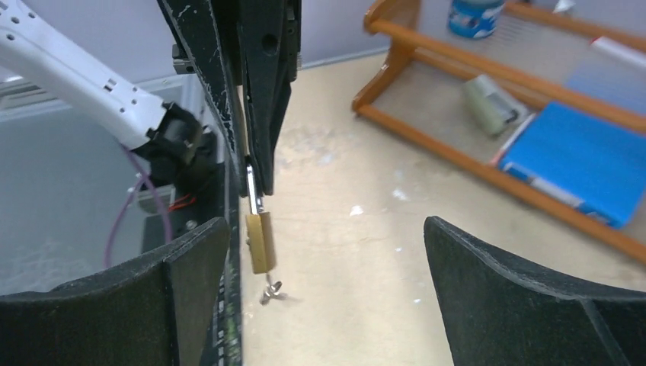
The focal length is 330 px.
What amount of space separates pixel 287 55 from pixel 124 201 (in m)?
0.488

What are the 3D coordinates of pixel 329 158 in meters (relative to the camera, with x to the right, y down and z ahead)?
(0.000, -0.049, 0.554)

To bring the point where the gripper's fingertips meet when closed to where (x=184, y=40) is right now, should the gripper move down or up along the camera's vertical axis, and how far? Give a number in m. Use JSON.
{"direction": "up", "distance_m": 0.082}

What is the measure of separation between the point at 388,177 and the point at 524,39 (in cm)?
25.7

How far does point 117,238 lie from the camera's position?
51.6 cm

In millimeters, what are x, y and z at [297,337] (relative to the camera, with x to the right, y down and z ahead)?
(-40, 189, 418)

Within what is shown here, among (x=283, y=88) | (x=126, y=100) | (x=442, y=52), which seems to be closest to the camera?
(x=283, y=88)

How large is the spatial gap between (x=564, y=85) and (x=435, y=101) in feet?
0.737

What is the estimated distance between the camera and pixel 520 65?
0.403 m

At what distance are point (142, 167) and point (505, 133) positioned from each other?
1.989 feet

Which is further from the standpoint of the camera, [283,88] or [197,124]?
[197,124]

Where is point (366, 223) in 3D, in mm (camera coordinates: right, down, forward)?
(55, 52, 486)

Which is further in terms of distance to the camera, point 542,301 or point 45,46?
point 45,46

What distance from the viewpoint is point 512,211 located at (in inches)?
18.40

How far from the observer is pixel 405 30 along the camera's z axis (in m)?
0.452

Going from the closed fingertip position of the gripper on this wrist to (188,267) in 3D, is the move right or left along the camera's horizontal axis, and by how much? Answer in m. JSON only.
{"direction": "left", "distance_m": 0.044}

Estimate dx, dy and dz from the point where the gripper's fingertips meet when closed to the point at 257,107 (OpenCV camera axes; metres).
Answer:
(-0.035, -0.056, 0.018)

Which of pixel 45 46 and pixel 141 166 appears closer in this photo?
pixel 45 46

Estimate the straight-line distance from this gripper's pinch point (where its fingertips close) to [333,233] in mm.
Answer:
339

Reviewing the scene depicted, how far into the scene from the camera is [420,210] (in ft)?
1.594

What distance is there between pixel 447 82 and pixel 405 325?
42.7 cm

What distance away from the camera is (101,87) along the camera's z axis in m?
0.375

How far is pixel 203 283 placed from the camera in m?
0.118

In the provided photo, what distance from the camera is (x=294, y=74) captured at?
0.215 metres

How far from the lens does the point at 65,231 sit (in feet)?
1.755

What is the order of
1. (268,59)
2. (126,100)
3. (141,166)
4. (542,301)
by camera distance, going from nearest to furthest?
(542,301) → (268,59) → (126,100) → (141,166)

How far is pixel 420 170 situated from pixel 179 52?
402mm
